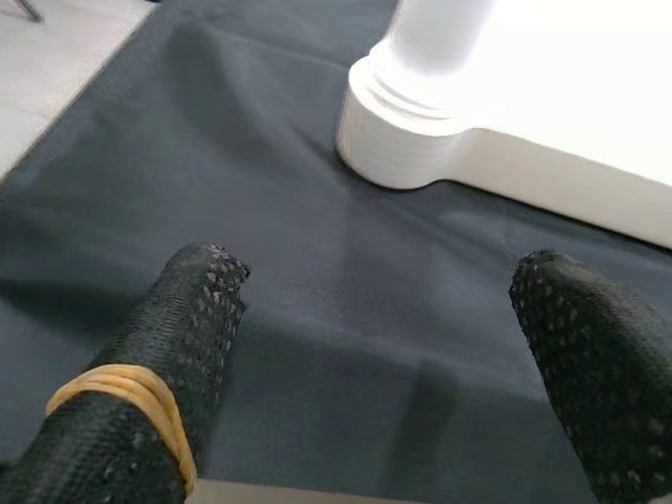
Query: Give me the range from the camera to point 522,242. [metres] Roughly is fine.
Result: 0.20m
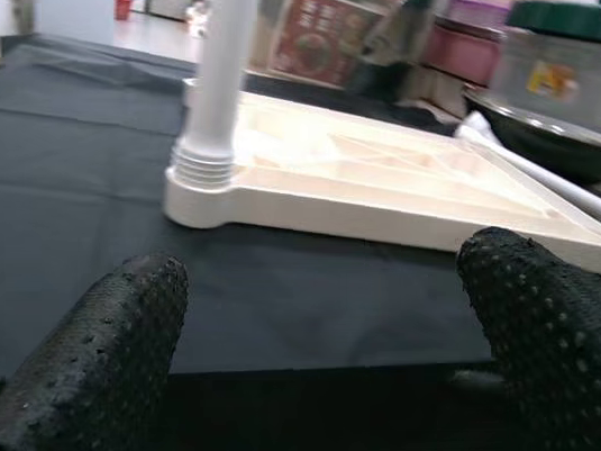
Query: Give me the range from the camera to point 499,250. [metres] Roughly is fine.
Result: 0.09m
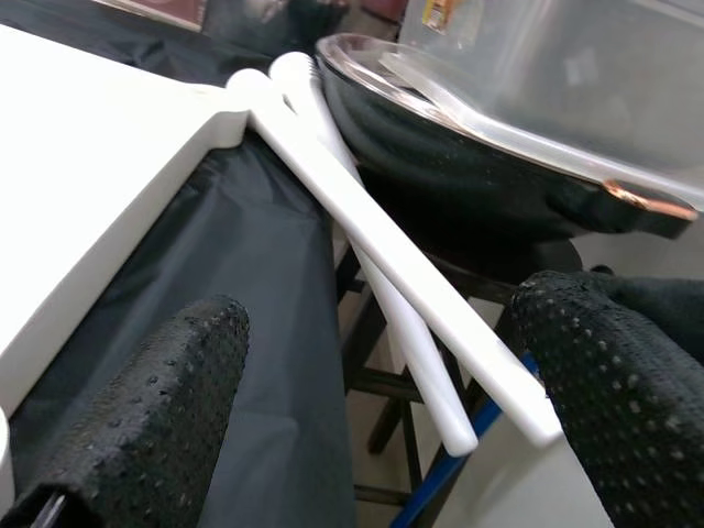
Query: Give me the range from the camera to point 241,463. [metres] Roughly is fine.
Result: 0.17m
